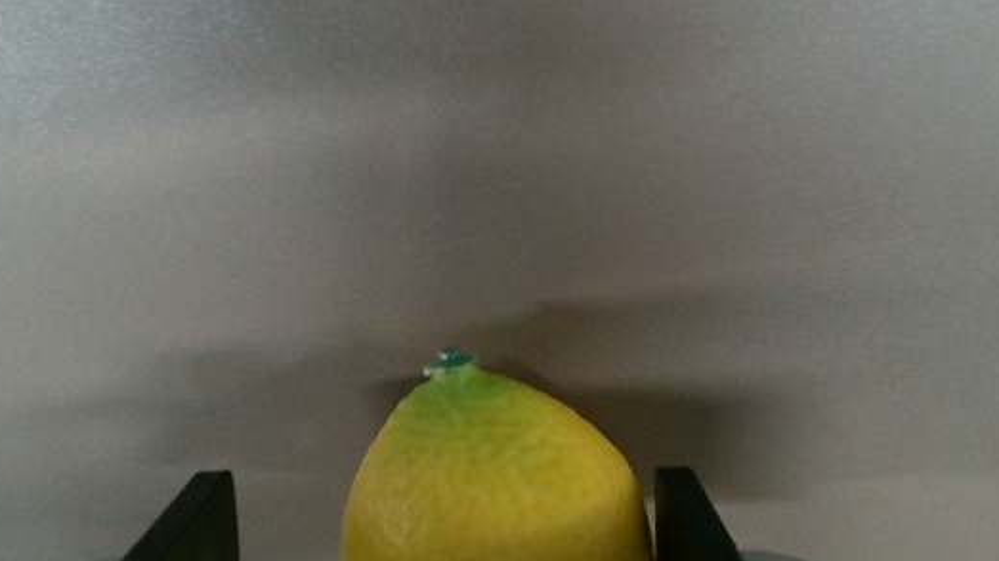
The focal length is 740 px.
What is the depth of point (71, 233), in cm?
16.5
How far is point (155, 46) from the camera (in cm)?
14.7
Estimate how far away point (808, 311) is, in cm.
14.5
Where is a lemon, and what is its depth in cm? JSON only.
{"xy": [497, 542], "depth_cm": 12.4}
